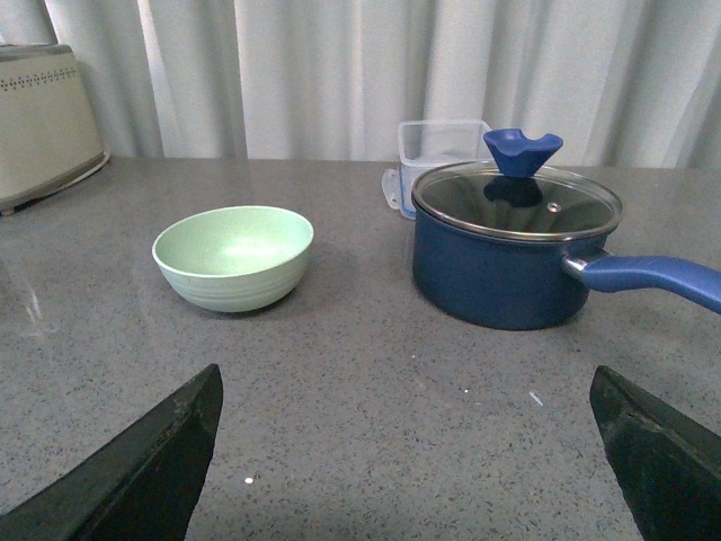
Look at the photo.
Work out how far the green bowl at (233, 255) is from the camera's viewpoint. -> The camera is 440 millimetres from the green bowl at (233, 255).
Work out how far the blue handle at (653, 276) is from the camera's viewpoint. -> The camera is 270 millimetres from the blue handle at (653, 276).
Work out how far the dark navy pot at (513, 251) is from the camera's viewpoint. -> The camera is 322 millimetres from the dark navy pot at (513, 251).
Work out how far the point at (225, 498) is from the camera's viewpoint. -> The camera is 241 millimetres from the point at (225, 498).
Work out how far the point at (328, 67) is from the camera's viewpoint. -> The camera is 724 millimetres from the point at (328, 67).
